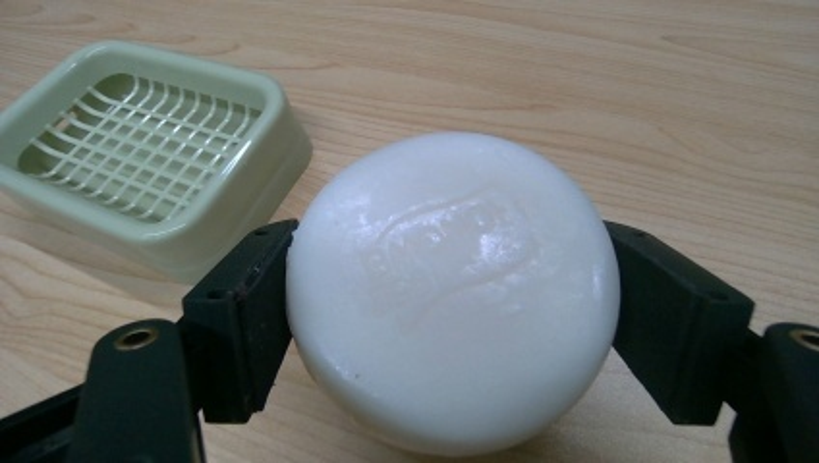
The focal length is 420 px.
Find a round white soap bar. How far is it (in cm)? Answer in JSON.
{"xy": [452, 282], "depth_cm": 7.6}
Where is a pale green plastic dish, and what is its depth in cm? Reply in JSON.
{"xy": [157, 149], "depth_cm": 18.1}
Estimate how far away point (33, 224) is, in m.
0.188
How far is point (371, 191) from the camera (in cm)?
8.5
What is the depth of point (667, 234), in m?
0.155
